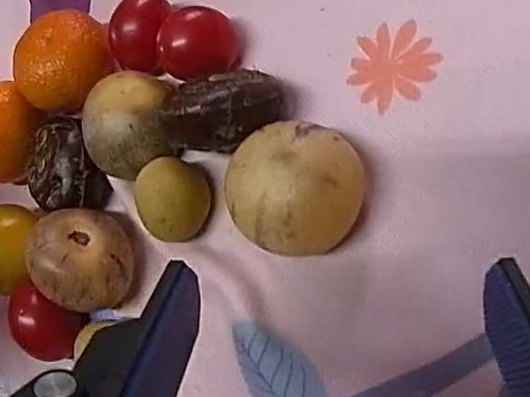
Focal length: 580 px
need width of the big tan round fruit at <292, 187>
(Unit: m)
0.041 meters.
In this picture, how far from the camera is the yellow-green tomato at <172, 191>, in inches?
7.4 inches.
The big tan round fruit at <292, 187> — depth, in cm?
16.1 centimeters.
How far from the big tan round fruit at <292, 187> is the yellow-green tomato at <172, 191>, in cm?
5.1 centimeters.
